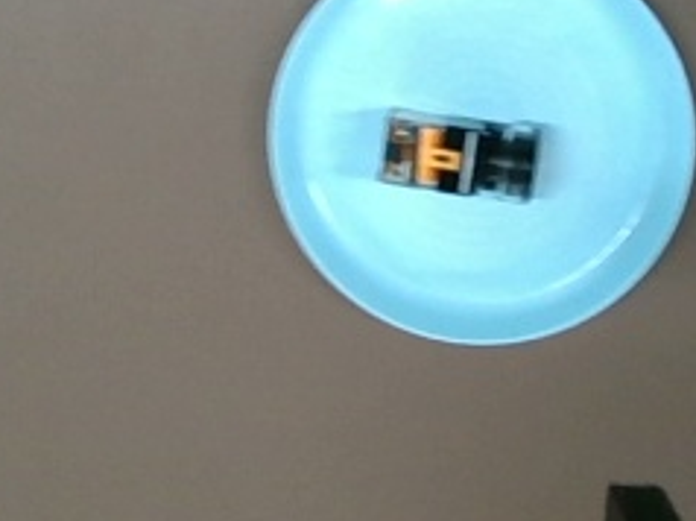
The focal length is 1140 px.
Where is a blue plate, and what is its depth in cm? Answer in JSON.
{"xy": [481, 24], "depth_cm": 50.5}
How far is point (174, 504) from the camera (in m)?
0.568
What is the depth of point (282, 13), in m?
0.523
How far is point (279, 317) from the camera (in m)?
0.545
